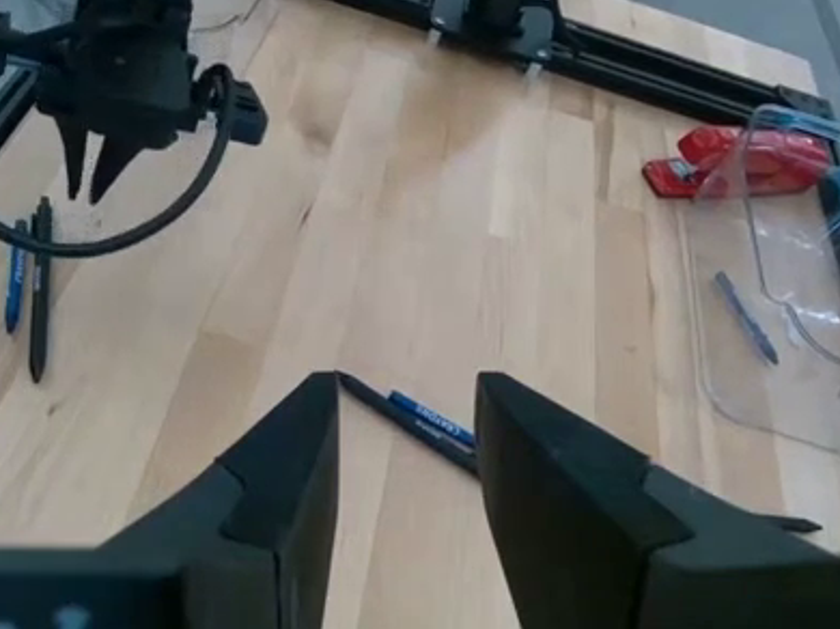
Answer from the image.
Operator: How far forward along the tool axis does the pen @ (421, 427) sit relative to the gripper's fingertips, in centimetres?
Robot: The axial distance from the jaws to the pen @ (421, 427) is 30.1 centimetres.
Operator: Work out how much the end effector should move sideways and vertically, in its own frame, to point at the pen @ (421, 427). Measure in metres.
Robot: In the gripper frame, pointing the fingers straight at the pen @ (421, 427) calls for a shift of 0.047 metres right and 0.185 metres down.
